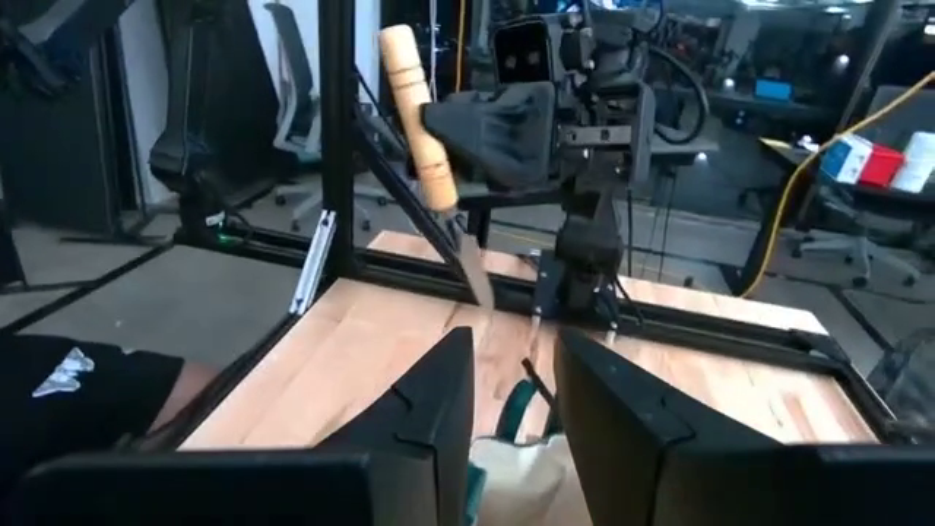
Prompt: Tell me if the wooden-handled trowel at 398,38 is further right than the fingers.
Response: No.

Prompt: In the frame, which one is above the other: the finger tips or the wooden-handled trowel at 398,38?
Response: The wooden-handled trowel at 398,38.

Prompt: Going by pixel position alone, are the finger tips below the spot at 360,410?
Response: No.

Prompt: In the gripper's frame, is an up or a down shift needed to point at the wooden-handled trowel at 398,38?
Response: Up.

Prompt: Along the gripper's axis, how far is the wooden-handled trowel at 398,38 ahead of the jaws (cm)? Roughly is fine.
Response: Around 15 cm.

